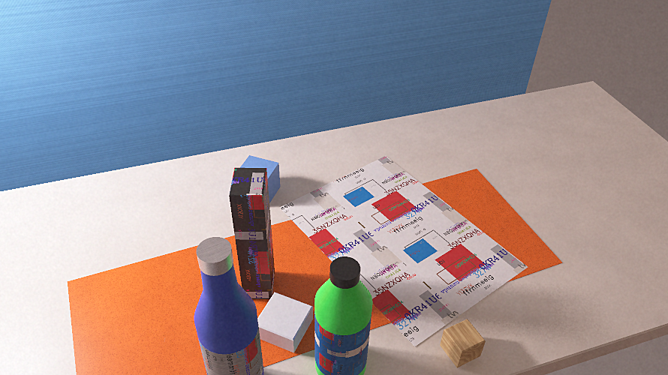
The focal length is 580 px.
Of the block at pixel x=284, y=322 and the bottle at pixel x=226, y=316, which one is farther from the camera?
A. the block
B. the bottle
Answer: A. the block
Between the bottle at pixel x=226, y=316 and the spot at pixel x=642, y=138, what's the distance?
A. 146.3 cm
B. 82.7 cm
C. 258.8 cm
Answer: B. 82.7 cm
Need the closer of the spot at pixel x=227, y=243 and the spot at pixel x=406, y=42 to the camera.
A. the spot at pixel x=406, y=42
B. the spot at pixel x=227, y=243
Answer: B. the spot at pixel x=227, y=243
